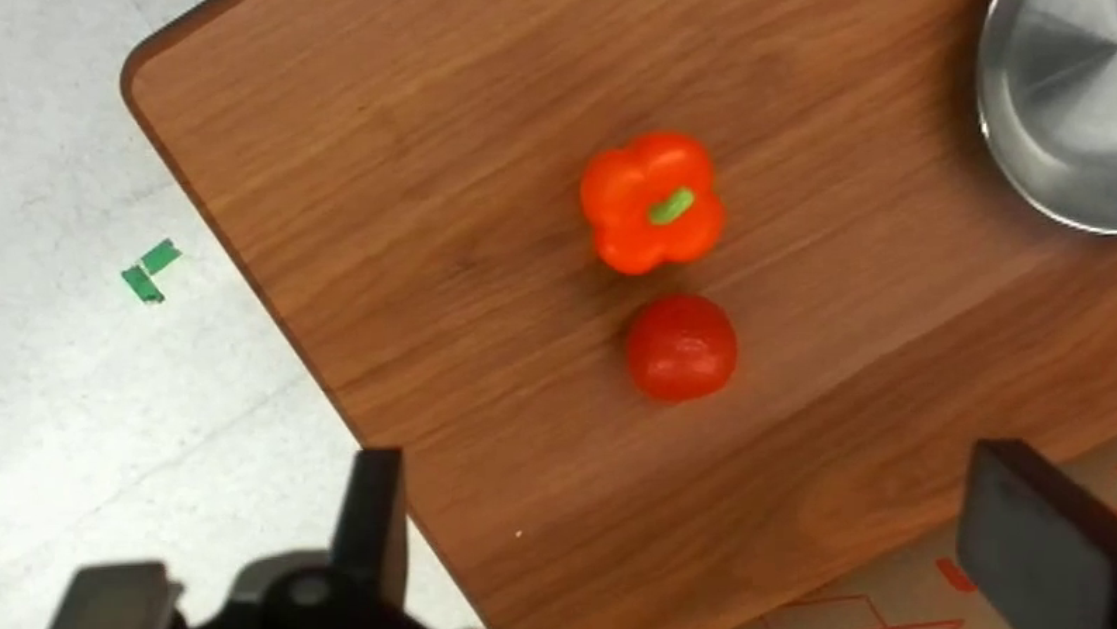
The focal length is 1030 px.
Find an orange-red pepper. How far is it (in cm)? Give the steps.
Location: (652, 204)
Opposite edges: (634, 139), (667, 262)
Size in pixels = sqrt((667 - 634)^2 + (262 - 139)^2) = 127 px
Physical size: about 4.2 cm
Depth = focal length * physical size / size in pixels = 1030 * 4.2 / 127 = 34.1 cm
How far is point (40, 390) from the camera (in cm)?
116.0
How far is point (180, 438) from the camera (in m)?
1.192
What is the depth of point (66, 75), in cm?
104.8
